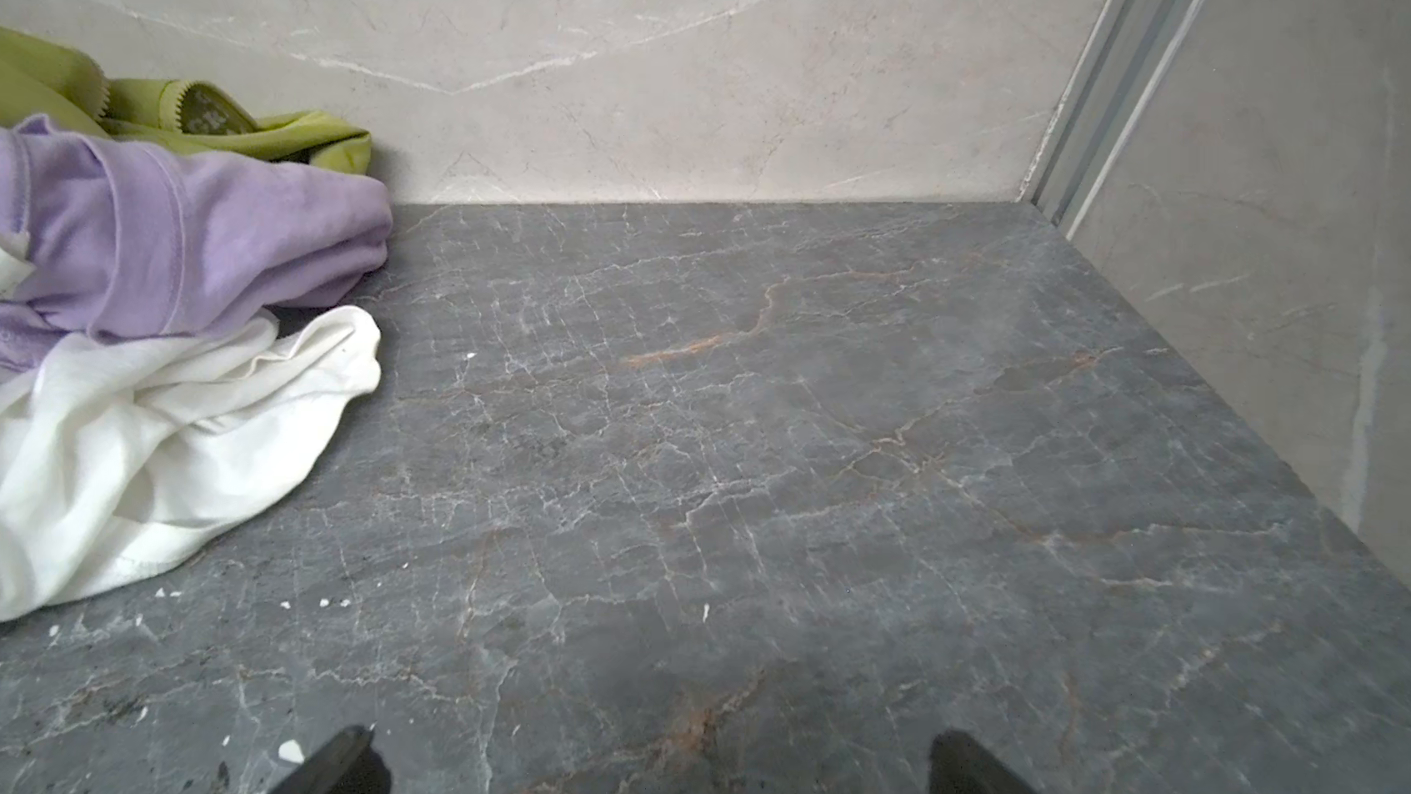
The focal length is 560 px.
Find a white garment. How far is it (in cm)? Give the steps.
Location: (77, 469)
Endpoints: (63, 339), (161, 572)
Size in the image = √((161 − 63)² + (572 − 339)²) = 253 px
Physical size ≈ 9.4 cm
Distance = focal length × physical size ÷ size in the image = 560 × 9.4 ÷ 253 = 20.8 cm
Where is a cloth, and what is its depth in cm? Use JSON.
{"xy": [171, 239], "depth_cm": 22.5}
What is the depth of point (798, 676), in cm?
18.6
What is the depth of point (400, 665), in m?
0.188
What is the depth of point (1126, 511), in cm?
23.0
